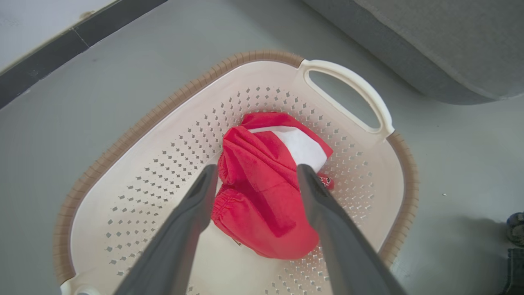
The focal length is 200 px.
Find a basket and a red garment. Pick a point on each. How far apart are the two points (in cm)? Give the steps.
Basket: pixel (135, 135), depth ≈ 17.9 cm
Red garment: pixel (262, 197), depth ≈ 22.9 cm
Difference across the image ≈ 13.3 cm
Depth difference = 22.9 - 17.9 = 5.0 cm
Distance = √(difference across the image² + depth difference²) = √(13.3² + 5.0²) = 14.2 cm
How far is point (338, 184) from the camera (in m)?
0.279
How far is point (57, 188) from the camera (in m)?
0.298
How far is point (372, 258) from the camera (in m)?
0.063
